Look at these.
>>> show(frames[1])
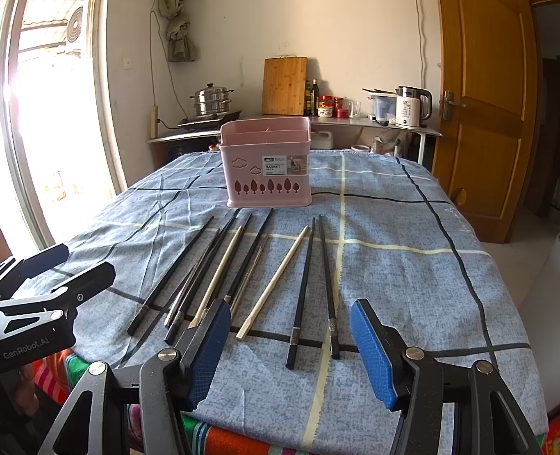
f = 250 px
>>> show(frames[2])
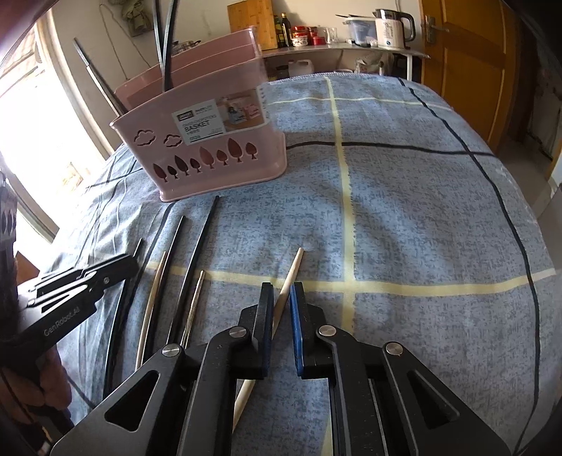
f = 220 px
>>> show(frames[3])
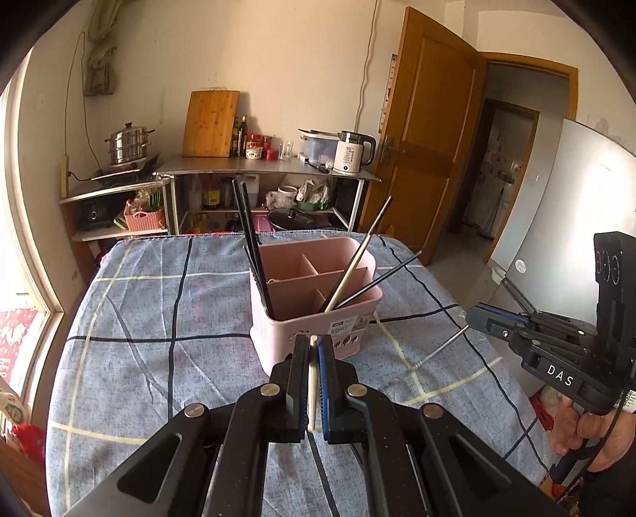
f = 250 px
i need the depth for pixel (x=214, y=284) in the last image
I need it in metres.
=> about 0.414m
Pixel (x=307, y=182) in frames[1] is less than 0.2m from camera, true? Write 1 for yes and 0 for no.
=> 0
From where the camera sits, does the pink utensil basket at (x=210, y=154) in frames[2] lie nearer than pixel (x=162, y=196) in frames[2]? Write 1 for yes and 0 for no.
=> 1
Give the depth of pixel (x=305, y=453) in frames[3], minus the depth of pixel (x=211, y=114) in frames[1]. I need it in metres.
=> -1.244m
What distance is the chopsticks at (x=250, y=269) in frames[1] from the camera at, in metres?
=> about 0.287m
